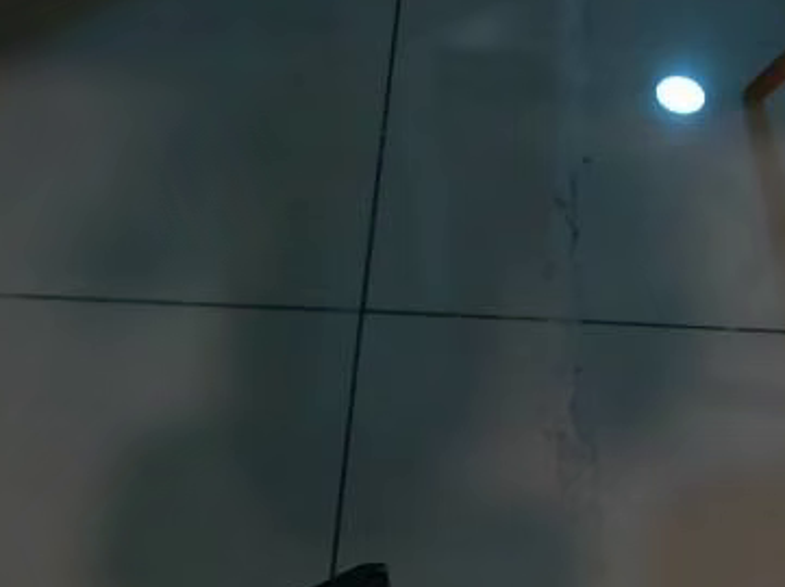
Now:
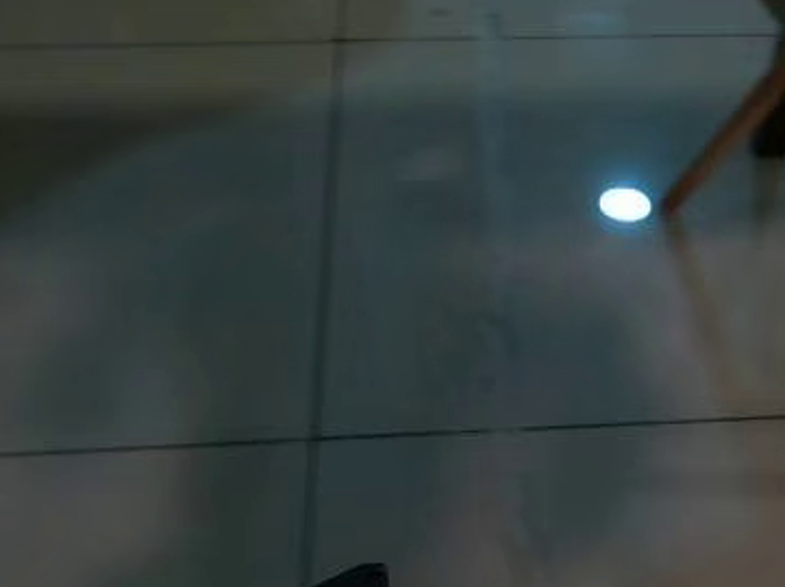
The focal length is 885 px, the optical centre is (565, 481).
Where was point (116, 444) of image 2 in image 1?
[158, 298]
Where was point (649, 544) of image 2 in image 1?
[700, 454]
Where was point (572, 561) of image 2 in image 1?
[621, 464]
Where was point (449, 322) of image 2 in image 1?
[511, 201]
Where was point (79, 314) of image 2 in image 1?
[124, 155]
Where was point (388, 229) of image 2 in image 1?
[454, 93]
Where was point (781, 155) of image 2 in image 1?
out of view
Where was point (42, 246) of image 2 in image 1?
[86, 77]
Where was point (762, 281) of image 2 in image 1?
out of view
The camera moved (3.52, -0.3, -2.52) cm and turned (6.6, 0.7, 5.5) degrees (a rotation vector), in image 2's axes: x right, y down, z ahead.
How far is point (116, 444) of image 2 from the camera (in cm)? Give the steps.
Same point in image 1: (158, 298)
Lens distortion: small
Corrected for the turn = (158, 298) rotated by (-6.6, -0.7, -5.5) degrees = (140, 441)
Parallax in x = 140 − 116 = 24 px
Pixels from centre = 140 − 565 = -425 px
Depth = (focal length × move right − pixels from centre × move ahead) / parallax = (885 × 3.52 − (-425) × (-2.52)) / 24 = (3115.2 − 1071) / 24 = 2044.2 / 24 = 85.2 cm
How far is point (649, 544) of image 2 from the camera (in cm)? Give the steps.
Same point in image 1: (700, 454)
Lens distortion: small
Corrected for the turn = (700, 454) rotated by (-6.6, -0.7, -5.5) degrees = (691, 544)
Parallax in x = 691 − 649 = 42 px
Pixels from centre = 691 − 565 = 126 px
Depth = (focal length × move right − pixels from centre × move ahead) / parallax = (885 × 3.52 − 126 × (-2.52)) / 42 = (3115.2 − (-317.52)) / 42 = 3432.72 / 42 = 81.7 cm
